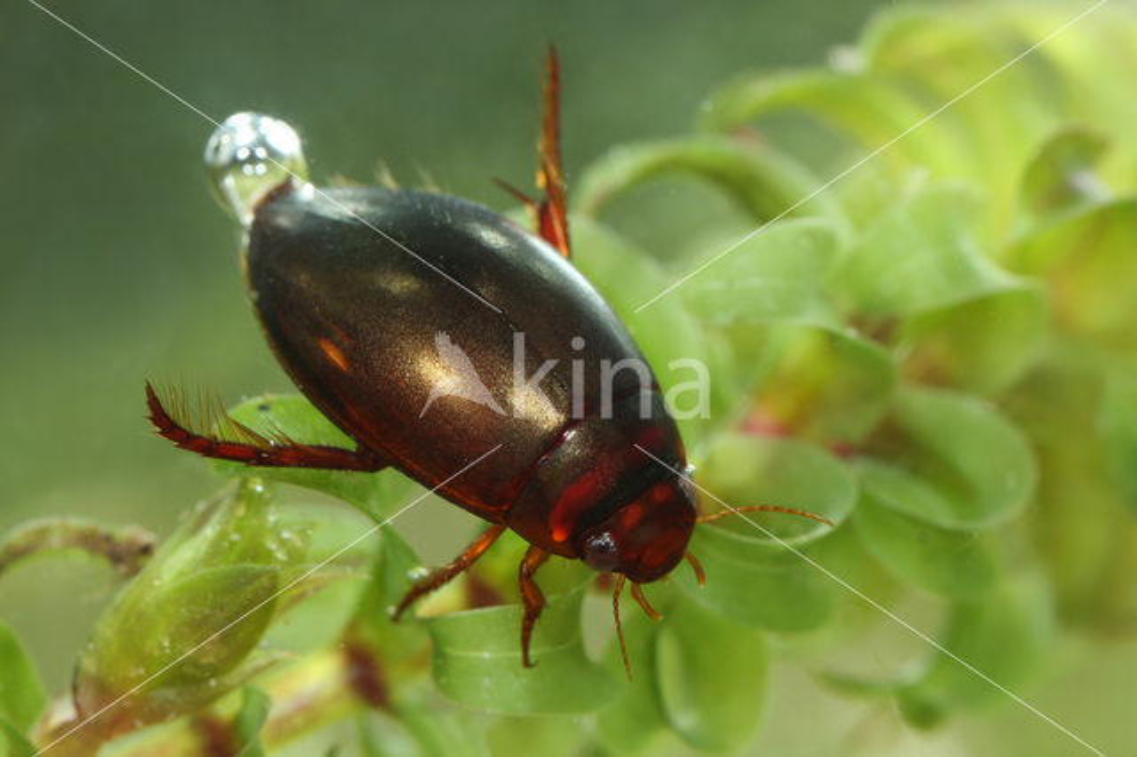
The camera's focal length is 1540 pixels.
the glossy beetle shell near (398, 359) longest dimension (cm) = 1
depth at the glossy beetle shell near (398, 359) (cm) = 3
